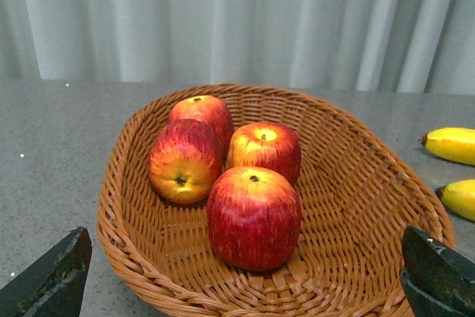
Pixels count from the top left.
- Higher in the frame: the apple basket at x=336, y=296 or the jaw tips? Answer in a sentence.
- In the frame, the jaw tips appear higher than the apple basket at x=336, y=296.
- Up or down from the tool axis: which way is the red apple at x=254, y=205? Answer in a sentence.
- The gripper should go down.
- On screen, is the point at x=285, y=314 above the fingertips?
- Nope.
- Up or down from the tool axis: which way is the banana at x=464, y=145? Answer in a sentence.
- Shift down.
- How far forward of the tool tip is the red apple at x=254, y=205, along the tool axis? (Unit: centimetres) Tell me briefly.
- Looks like 11.8 centimeters.
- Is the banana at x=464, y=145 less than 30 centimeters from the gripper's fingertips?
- nope
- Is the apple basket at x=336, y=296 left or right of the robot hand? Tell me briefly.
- Right, I think.
